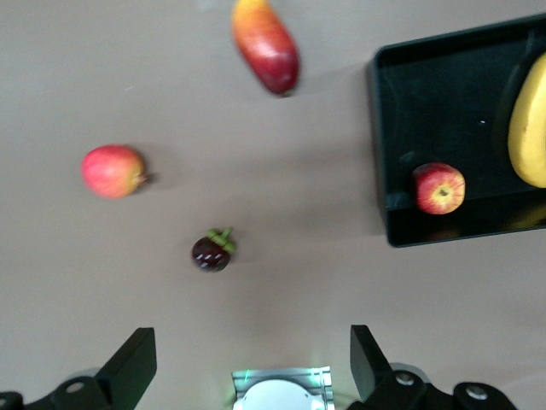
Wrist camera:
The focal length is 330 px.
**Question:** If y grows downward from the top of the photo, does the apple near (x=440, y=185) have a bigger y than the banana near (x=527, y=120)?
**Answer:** Yes.

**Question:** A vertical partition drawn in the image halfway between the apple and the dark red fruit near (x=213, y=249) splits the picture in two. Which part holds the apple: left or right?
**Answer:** Right.

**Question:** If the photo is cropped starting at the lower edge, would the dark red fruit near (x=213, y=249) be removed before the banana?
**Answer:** Yes.

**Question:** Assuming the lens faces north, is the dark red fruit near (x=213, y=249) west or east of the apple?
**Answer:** West.

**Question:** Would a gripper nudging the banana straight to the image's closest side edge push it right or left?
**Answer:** Right.

